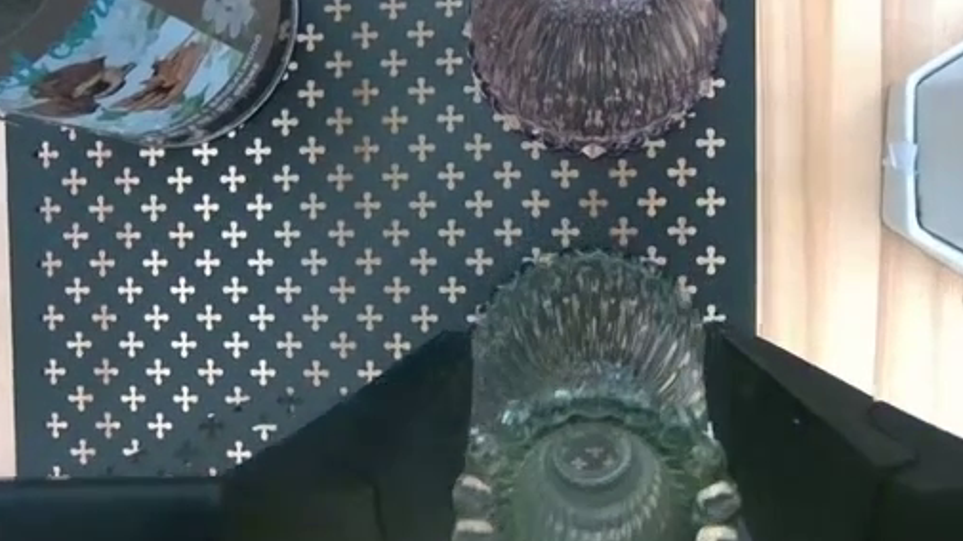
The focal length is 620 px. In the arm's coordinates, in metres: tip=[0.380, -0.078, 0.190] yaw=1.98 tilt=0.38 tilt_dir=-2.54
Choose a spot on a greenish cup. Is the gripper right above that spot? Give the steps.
Greenish cup: pixel (588, 397)
Going straight down, the gripper lands at: (593, 350)
Gap right in the image ≈ 0.000 m
Gap up in the image ≈ -0.003 m
Image right, in the arm's axes = (cos(yaw), sin(yaw)) = (cos(1.98), sin(1.98)) = (-0.398, 0.917)
Image up, in the arm's axes = (-sin(yaw), cos(yaw)) = (-0.917, -0.398)
Move = gap right × image right + gap up × image up = 0.000 × (-0.398, 0.917) + (-0.003) × (-0.917, -0.398) = (0.003, 0.001) m
Target = tip + move = (0.380, -0.078) + (0.003, 0.001) = (0.383, -0.077) m
Length of the move = √(0.003² + 0.001²) = 0.003 m
Lined up (within 0.02 m)? 0.003 < 0.02, so yes
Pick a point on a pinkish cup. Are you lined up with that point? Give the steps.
Pinkish cup: pixel (595, 16)
Going straight down, the gripper lands at: (593, 350)
Gap right in the image ≈ 0.001 m
Gap up in the image ≈ 0.064 m
Image right, in the arm's axes = (cos(yaw), sin(yaw)) = (cos(1.98), sin(1.98)) = (-0.398, 0.917)
Image up, in the arm's axes = (-sin(yaw), cos(yaw)) = (-0.917, -0.398)
Move = gap right × image right + gap up × image up = 0.001 × (-0.398, 0.917) + 0.064 × (-0.917, -0.398) = (-0.059, -0.025) m
Target = tip + move = (0.380, -0.078) + (-0.059, -0.025) = (0.321, -0.103) m
Length of the move = √((-0.059)² + (-0.025)²) = 0.064 m
Lined up (within 0.02 m)? 0.064 ≥ 0.02, so no
